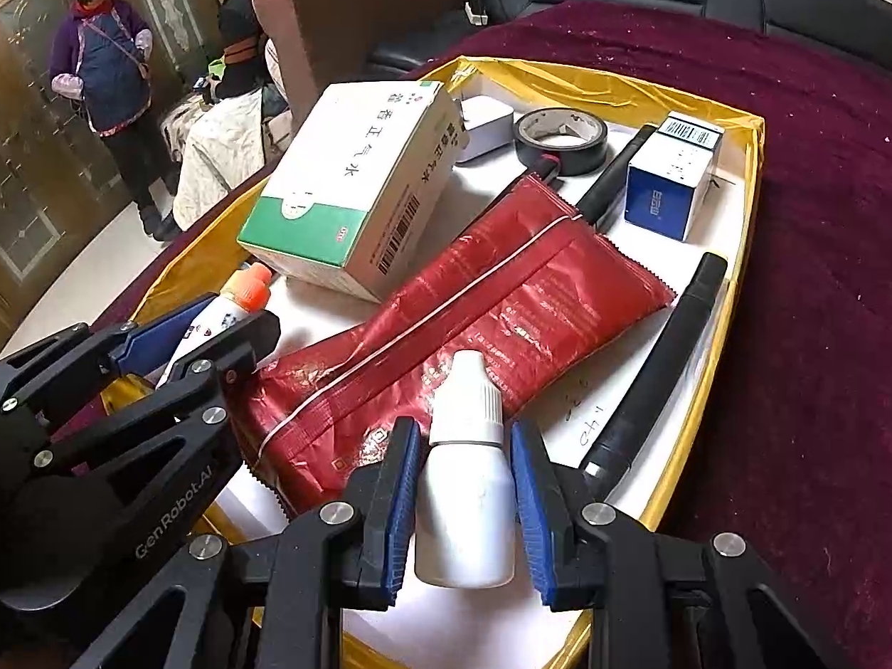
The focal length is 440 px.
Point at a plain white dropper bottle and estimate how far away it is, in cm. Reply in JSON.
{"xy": [466, 494], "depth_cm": 9.9}
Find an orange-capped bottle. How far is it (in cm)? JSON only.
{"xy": [233, 302], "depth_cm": 15.9}
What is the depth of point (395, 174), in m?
0.172
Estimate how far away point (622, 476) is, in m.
0.123
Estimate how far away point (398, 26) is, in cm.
125.5
